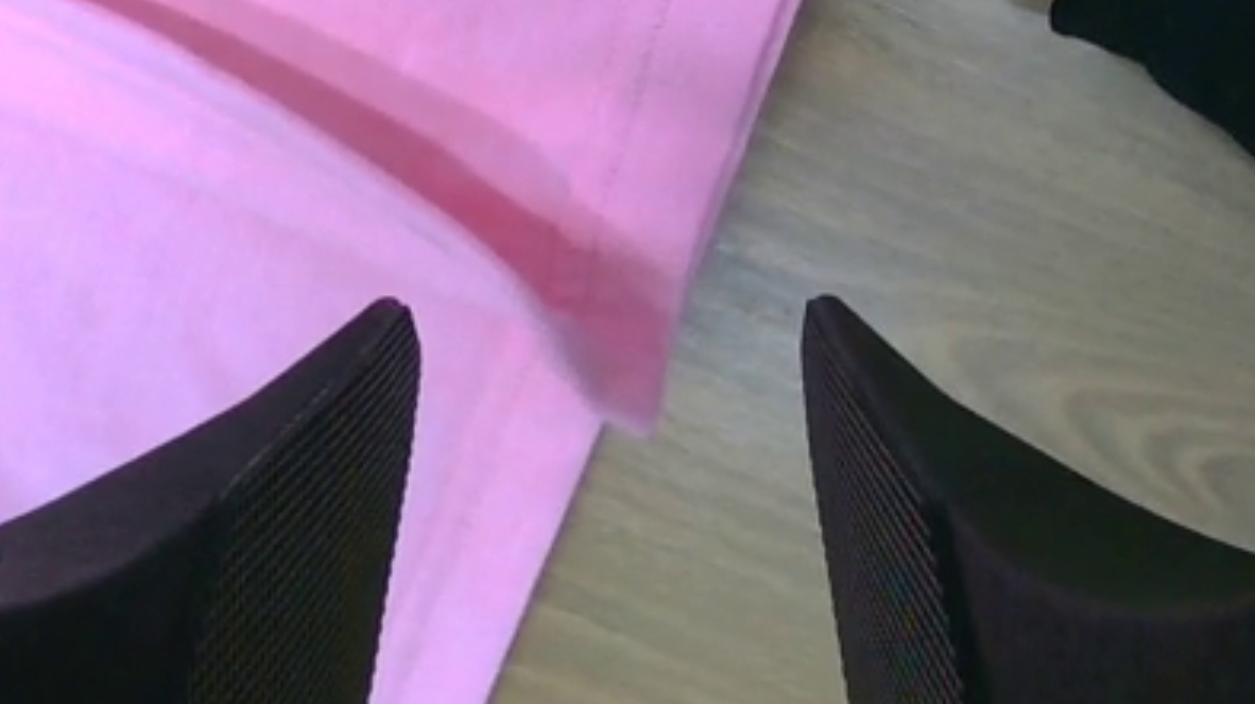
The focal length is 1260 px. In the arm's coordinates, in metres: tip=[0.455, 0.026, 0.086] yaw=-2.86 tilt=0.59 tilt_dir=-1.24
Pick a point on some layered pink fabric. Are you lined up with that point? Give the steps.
Layered pink fabric: pixel (103, 27)
Spot straight below the gripper: (631, 178)
Gap right in the picture ≈ -0.086 m
Gap up in the picture ≈ 0.025 m
Picture right, in the arm's axes = (cos(yaw), sin(yaw)) = (cos(-2.86), sin(-2.86)) = (-0.961, -0.278)
Picture up, in the arm's axes = (-sin(yaw), cos(yaw)) = (0.278, -0.961)
Move = gap right · picture right + gap up · picture up = -0.086 · (-0.961, -0.278) + 0.025 · (0.278, -0.961) = (0.090, 0.000) m
Goal = tip + move = (0.455, 0.026) + (0.090, 0.000) = (0.545, 0.026) m
Length of the move = √(0.090² + 0.000²) = 0.090 m
Lined up (within 0.02 m)? 0.090 ≥ 0.02, so no
